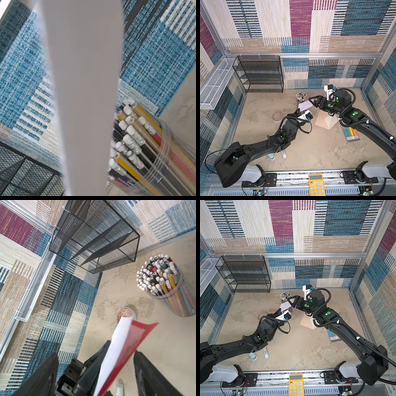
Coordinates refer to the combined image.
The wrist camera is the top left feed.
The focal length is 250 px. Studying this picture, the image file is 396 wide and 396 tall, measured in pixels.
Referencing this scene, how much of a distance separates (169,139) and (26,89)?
349 millimetres

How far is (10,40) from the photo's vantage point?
19.05 inches

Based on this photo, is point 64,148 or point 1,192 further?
point 1,192

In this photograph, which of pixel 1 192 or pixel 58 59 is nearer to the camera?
pixel 58 59

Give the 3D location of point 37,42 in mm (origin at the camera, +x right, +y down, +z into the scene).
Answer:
(-123, -101, 498)

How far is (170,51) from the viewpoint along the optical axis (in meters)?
0.561

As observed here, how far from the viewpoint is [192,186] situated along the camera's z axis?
24.7 centimetres

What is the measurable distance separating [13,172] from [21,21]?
0.286 m

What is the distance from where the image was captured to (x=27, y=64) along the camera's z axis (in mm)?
501

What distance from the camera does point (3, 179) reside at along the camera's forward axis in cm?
52.1

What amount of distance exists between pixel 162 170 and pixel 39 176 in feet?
1.171

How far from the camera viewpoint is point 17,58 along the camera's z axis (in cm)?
49.3

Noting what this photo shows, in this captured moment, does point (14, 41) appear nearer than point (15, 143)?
Yes

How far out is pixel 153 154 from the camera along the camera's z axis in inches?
8.96

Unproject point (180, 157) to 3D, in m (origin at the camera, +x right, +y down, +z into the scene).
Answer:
(0.081, 0.056, 0.245)

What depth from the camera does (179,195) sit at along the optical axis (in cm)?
24.6

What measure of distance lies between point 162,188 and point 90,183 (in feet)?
0.649
